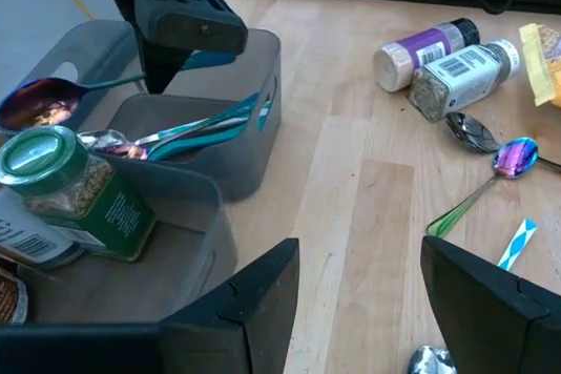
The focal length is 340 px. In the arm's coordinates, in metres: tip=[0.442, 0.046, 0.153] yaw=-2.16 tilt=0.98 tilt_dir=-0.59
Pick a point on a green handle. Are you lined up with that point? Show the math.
Green handle: pixel (441, 226)
Going straight down, the gripper lands at: (342, 348)
Gap right in the picture ~ 0.084 m
Gap up in the picture ~ 0.090 m
Picture right, in the arm's axes = (cos(yaw), sin(yaw)) = (cos(-2.16), sin(-2.16)) = (-0.556, -0.831)
Picture up, in the arm's axes = (-sin(yaw), cos(yaw)) = (0.831, -0.556)
Move = gap right * picture right + gap up * picture up = 0.084 * (-0.556, -0.831) + 0.090 * (0.831, -0.556) = (0.028, -0.120) m
New position = tip + move = (0.442, 0.046) + (0.028, -0.120) = (0.470, -0.074) m
Distance to move = sqrt(0.028**2 + (-0.120)**2) = 0.123 m
Lined up (within 0.02 m)? 0.123 >= 0.02, so no
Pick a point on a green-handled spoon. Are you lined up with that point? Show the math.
Green-handled spoon: pixel (516, 157)
Going straight down, the gripper lands at: (342, 348)
Gap right in the picture ~ 0.158 m
Gap up in the picture ~ 0.149 m
Picture right, in the arm's axes = (cos(yaw), sin(yaw)) = (cos(-2.16), sin(-2.16)) = (-0.556, -0.831)
Picture up, in the arm's axes = (-sin(yaw), cos(yaw)) = (0.831, -0.556)
Move = gap right * picture right + gap up * picture up = 0.158 * (-0.556, -0.831) + 0.149 * (0.831, -0.556) = (0.036, -0.214) m
New position = tip + move = (0.442, 0.046) + (0.036, -0.214) = (0.478, -0.168) m
Distance to move = sqrt(0.036**2 + (-0.214)**2) = 0.217 m
Lined up (within 0.02 m)? 0.217 >= 0.02, so no
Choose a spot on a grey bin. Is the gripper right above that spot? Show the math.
Grey bin: pixel (105, 289)
Going straight down, the gripper lands at: (342, 348)
Gap right in the picture ~ -0.180 m
Gap up in the picture ~ 0.041 m
Picture right, in the arm's axes = (cos(yaw), sin(yaw)) = (cos(-2.16), sin(-2.16)) = (-0.556, -0.831)
Picture up, in the arm's axes = (-sin(yaw), cos(yaw)) = (0.831, -0.556)
Move = gap right * picture right + gap up * picture up = -0.180 * (-0.556, -0.831) + 0.041 * (0.831, -0.556) = (0.134, 0.127) m
New position = tip + move = (0.442, 0.046) + (0.134, 0.127) = (0.576, 0.173) m
Distance to move = sqrt(0.134**2 + 0.127**2) = 0.185 m
Lined up (within 0.02 m)? 0.185 >= 0.02, so no
